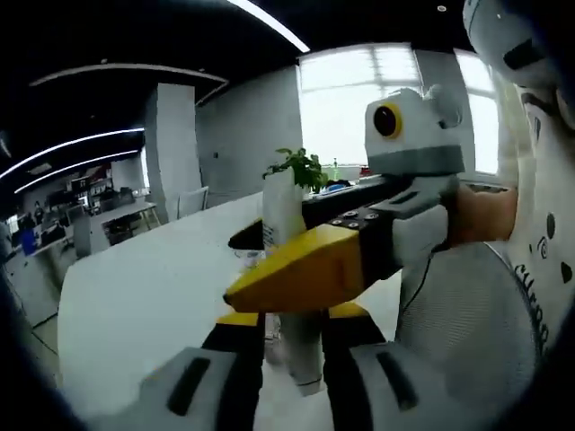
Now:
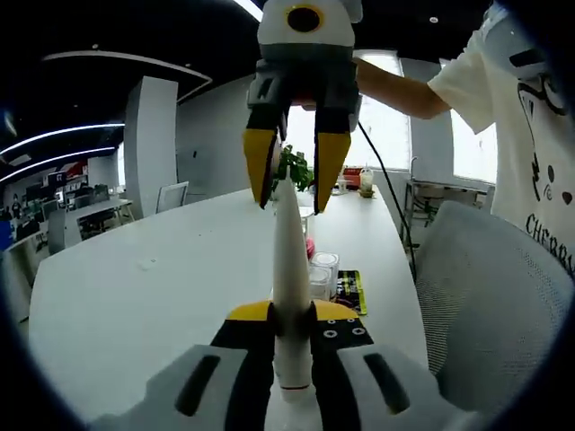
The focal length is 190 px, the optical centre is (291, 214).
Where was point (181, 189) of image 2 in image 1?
[202, 193]
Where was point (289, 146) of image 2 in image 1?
[303, 150]
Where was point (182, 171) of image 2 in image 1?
[206, 172]
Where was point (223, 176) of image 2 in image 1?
[246, 176]
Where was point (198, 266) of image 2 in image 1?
[203, 275]
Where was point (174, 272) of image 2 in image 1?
[183, 281]
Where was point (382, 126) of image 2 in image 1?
hidden
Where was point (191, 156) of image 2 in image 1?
[213, 157]
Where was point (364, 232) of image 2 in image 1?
hidden
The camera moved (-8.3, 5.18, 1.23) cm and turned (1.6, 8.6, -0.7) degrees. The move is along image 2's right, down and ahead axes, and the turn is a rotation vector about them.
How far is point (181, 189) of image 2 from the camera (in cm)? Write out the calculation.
In image 1: (202, 193)
Lens distortion: too large to triangulate
Estimated depth ≈ 125.7 cm
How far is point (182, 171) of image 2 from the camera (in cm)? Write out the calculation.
In image 1: (206, 172)
Lens distortion: too large to triangulate
Estimated depth ≈ 318.4 cm
